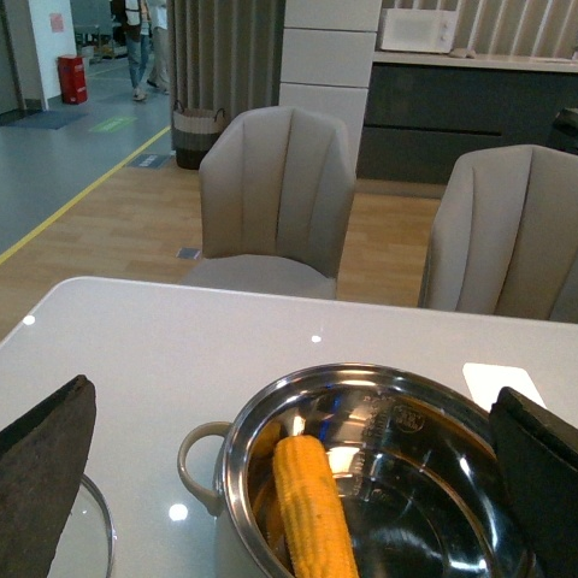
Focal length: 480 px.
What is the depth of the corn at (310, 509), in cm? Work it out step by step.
Real span ≈ 4.5 cm
Endpoints: (282, 516), (339, 503)
Apparent span = √((339 − 282)² + (516 − 503)²) = 58 px
Distance from the camera = focal length × real span ÷ apparent span = 480 × 4.5 ÷ 58 = 37.2 cm
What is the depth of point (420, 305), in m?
1.16
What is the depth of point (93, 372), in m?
0.65
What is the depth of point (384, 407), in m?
0.43
